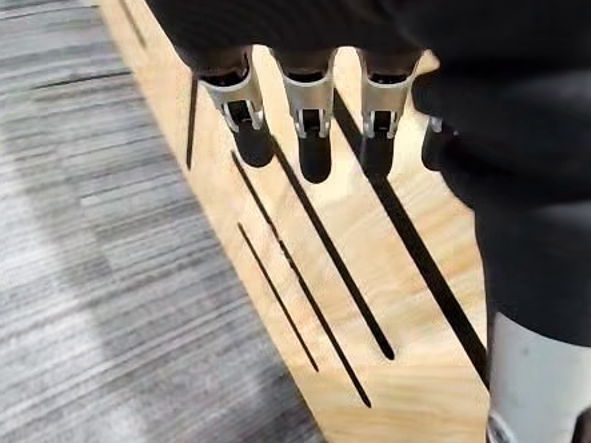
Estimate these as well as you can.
Okay, the floor at (52, 271) versus the wooden stand at (455, 380): which one's closer to the camera?
1. the wooden stand 2. the floor
-> 1
Which of the spot at pixel (312, 76) or the spot at pixel (172, 198) is the shorter distance from the camera?
1. the spot at pixel (312, 76) 2. the spot at pixel (172, 198)
-> 1
Which is the more faraway one, the spot at pixel (127, 436) or the spot at pixel (180, 296)?
1. the spot at pixel (127, 436) 2. the spot at pixel (180, 296)
-> 2
how far is the wooden stand at (455, 380) from the floor at (52, 271) in real life
1. 23.6 centimetres 2. 83.6 centimetres 3. 54.8 centimetres 4. 36.0 centimetres
-> 3
